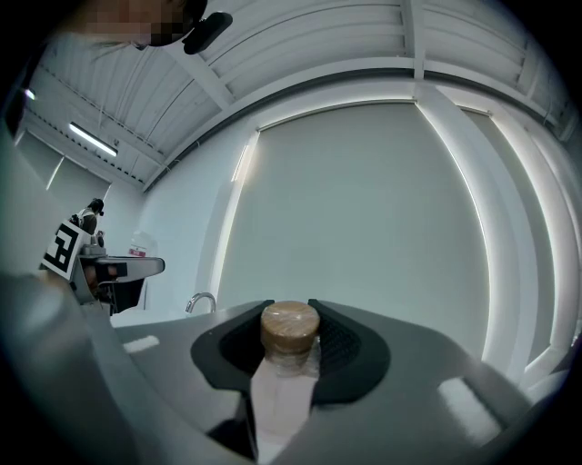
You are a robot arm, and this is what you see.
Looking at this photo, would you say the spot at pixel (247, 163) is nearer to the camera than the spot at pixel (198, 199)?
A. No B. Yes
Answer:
A
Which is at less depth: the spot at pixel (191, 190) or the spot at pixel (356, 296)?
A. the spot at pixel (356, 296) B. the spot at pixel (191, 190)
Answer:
A
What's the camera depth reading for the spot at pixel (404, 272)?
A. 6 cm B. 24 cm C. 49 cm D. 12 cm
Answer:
C
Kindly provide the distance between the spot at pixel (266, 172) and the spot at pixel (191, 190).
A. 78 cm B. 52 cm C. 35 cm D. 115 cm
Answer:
A
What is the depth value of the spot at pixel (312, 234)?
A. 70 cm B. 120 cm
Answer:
A
